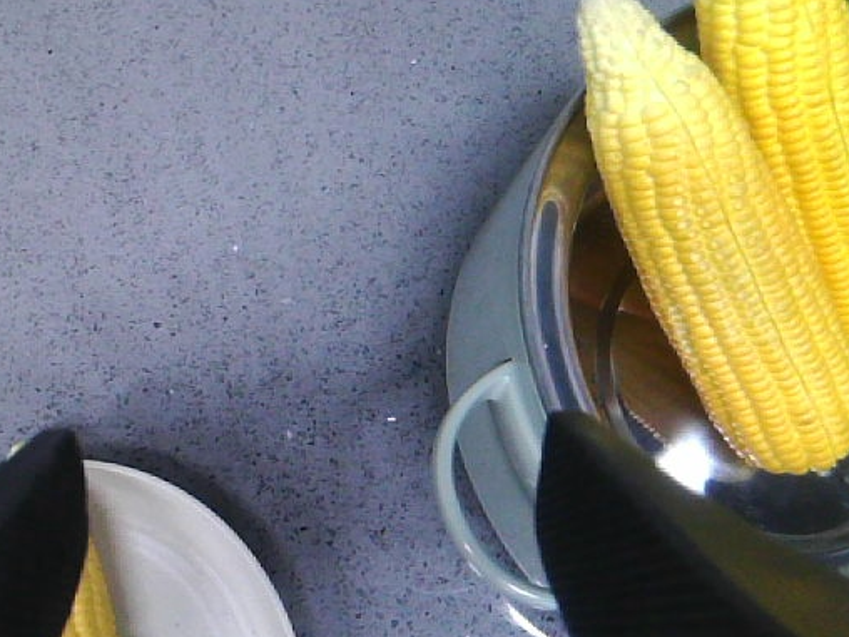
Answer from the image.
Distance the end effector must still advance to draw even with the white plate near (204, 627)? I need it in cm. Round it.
around 16 cm
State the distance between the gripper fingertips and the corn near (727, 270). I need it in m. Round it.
around 0.19 m
